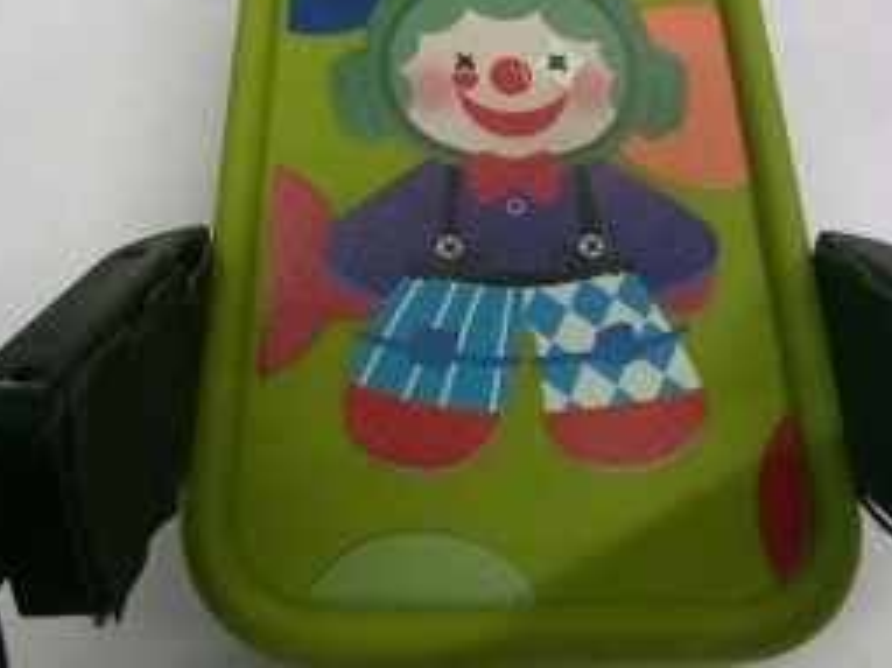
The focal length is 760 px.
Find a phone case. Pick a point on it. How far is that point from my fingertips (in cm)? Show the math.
Where the fingertips would meet: at (502, 299), depth ≈ 11.4 cm
Phone case: at (515, 466), depth ≈ 8.0 cm
Ahead = object depth − fingertip depth = 8.0 − 11.4 = -3.4 cm
Right of the fingertips ≈ -0.1 cm
Down from the fingertips ≈ 1.5 cm
Distance = √(ahead² + right² + down²) = √((-3.4)² + (-0.1)² + 1.5²) = 3.7 cm
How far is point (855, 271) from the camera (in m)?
0.080
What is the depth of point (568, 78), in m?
0.097
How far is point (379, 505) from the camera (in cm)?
7.8
